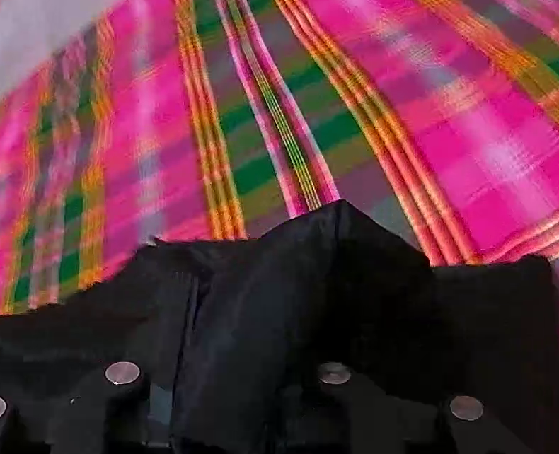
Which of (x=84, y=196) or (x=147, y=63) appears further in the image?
(x=147, y=63)

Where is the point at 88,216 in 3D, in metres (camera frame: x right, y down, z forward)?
(-0.196, -0.009, 0.419)

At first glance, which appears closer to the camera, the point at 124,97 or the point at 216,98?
the point at 216,98

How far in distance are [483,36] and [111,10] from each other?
60.3cm

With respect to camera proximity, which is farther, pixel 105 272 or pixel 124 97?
pixel 124 97

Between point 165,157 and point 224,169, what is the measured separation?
0.079 meters

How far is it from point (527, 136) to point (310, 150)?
6.49 inches

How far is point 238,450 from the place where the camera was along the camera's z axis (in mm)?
79

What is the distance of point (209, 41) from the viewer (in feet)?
1.579

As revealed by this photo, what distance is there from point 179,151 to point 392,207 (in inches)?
8.63

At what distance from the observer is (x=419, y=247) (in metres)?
0.257

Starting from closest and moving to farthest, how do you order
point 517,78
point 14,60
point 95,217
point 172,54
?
point 517,78 < point 95,217 < point 172,54 < point 14,60

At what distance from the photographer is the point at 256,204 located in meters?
0.333

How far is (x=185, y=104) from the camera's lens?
43.9 cm

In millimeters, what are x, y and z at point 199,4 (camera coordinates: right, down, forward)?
(-104, -304, 535)

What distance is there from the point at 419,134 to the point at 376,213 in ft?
0.223

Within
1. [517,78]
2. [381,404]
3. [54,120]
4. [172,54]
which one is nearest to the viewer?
[381,404]

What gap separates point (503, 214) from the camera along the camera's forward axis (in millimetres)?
240

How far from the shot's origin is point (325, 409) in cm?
8.5

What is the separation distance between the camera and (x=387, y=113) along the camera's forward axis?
12.41 inches

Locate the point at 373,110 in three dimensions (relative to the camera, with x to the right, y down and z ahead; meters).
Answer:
(0.074, -0.088, 0.323)

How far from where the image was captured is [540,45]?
0.279m

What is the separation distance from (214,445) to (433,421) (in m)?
0.044
